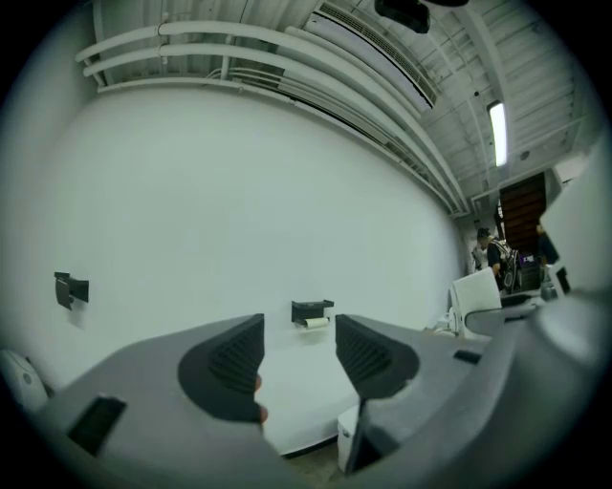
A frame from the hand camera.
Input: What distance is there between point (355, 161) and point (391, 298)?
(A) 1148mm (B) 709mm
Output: A
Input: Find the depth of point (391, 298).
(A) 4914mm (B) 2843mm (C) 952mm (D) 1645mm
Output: C
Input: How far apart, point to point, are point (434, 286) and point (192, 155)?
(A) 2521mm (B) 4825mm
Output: A
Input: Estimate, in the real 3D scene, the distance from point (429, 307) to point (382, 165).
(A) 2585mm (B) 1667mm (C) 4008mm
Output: B
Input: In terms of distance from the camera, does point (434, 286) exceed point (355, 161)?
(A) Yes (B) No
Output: A
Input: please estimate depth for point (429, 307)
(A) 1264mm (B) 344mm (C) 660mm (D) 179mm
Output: A
